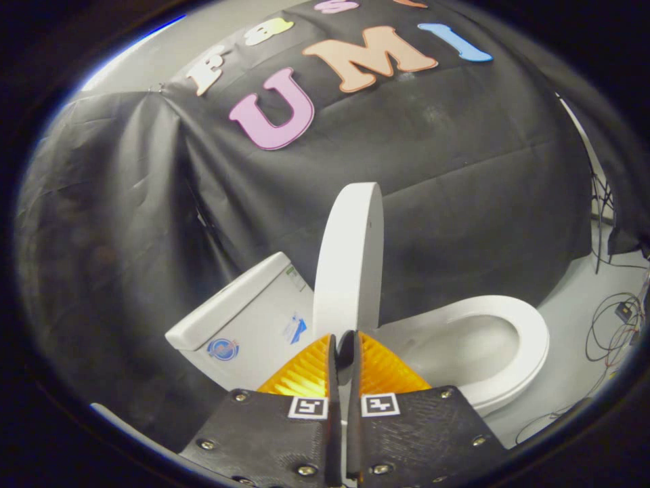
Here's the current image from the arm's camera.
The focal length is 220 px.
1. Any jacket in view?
No.
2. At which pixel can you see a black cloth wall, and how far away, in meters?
<461, 203>, 0.560 m
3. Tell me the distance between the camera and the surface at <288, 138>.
0.686 m.
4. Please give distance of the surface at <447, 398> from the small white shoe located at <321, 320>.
Not found.
